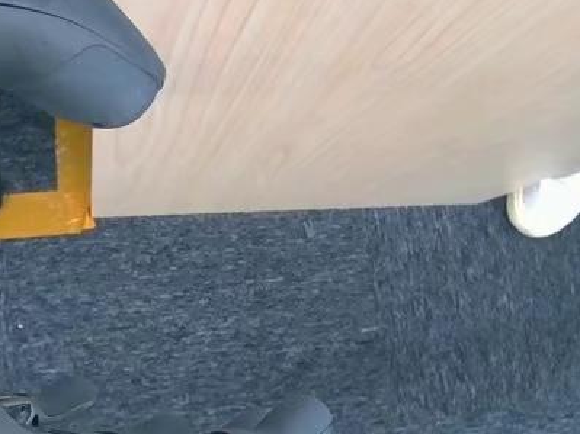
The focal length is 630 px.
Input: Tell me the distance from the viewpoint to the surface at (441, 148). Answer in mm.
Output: 660 mm
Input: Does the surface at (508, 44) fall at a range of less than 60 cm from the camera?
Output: Yep
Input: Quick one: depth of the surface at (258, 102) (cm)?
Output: 46.7 cm
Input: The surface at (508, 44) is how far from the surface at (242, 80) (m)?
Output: 0.166 m
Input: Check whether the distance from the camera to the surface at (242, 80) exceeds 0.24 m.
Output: Yep
